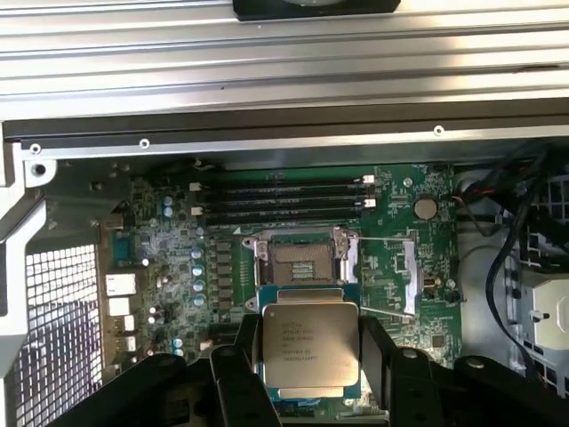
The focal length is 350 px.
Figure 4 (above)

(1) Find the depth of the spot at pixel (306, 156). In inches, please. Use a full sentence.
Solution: From the lens, the spot at pixel (306, 156) is about 10.5in away.
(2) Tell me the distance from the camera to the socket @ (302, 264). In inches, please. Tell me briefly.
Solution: The range from the camera to the socket @ (302, 264) is 12.2in.
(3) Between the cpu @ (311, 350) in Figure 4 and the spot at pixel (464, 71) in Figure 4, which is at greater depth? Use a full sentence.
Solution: Ranking the cpu @ (311, 350) in Figure 4 and the spot at pixel (464, 71) in Figure 4 by depth, the farther comes out as the spot at pixel (464, 71) in Figure 4.
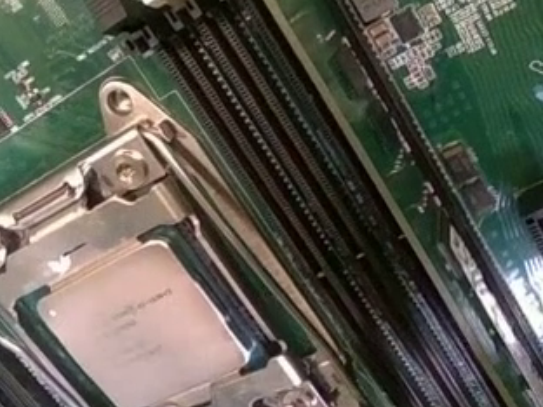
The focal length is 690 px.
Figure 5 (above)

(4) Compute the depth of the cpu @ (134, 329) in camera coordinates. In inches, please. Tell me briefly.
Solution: The cpu @ (134, 329) appears at a camera distance of 6.6in.
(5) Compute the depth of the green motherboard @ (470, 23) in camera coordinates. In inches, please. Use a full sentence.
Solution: Relative to the camera, the green motherboard @ (470, 23) sits at a depth of 5.0in.
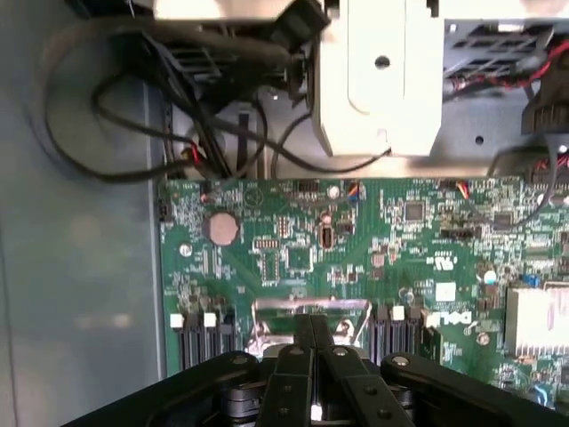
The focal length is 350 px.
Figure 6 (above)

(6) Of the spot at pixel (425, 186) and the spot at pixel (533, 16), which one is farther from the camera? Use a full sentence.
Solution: Between the spot at pixel (425, 186) and the spot at pixel (533, 16), the one that lies farther from the camera is the spot at pixel (425, 186).
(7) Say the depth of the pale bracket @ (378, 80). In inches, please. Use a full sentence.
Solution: Relative to the camera, the pale bracket @ (378, 80) sits at a depth of 5.4in.
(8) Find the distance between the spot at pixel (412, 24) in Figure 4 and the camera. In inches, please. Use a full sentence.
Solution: The estimated depth of the spot at pixel (412, 24) in Figure 4 from the camera is 13.5in.
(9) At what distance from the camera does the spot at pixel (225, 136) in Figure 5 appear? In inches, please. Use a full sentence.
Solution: From the lens, the spot at pixel (225, 136) in Figure 5 is about 5.6in away.
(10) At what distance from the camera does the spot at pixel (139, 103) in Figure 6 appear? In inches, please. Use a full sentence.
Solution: The camera sees the spot at pixel (139, 103) in Figure 6 at a depth of 7.9in.
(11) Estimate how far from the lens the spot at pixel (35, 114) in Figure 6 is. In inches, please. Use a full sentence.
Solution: From the lens, the spot at pixel (35, 114) in Figure 6 is about 4.4in away.
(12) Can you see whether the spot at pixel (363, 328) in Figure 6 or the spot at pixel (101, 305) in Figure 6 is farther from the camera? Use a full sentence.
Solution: In terms of distance to the camera, between the spot at pixel (363, 328) in Figure 6 and the spot at pixel (101, 305) in Figure 6 the larger belongs to the spot at pixel (363, 328) in Figure 6.
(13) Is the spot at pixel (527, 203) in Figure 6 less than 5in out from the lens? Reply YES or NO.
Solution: NO
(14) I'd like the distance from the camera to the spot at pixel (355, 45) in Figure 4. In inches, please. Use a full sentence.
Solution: The distance between the camera and the spot at pixel (355, 45) in Figure 4 comes out to 13.5in.
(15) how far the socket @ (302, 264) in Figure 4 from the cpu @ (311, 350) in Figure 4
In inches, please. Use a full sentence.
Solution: A string stretched from the socket @ (302, 264) in Figure 4 to the cpu @ (311, 350) in Figure 4 would measure 6.8in.
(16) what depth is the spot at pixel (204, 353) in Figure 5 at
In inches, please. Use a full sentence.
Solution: In camera coordinates, the spot at pixel (204, 353) in Figure 5 has a depth of 6.5in.
